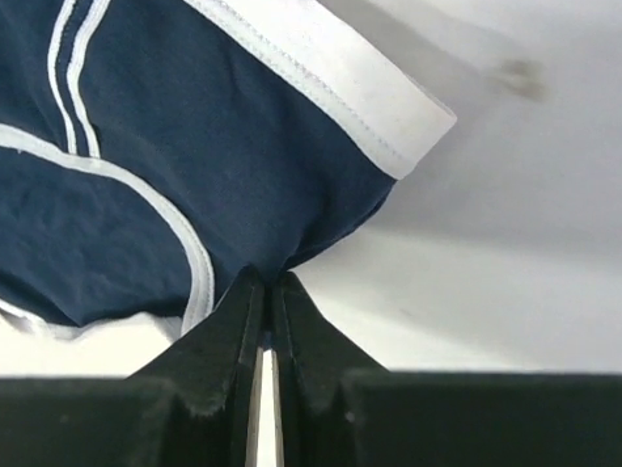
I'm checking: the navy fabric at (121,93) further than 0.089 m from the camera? Yes.
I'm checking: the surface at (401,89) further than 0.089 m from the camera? Yes.
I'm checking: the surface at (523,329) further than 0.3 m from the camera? No.
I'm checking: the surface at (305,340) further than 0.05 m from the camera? Yes.
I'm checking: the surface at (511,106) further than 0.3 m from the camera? No.
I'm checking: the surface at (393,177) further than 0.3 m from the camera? No.
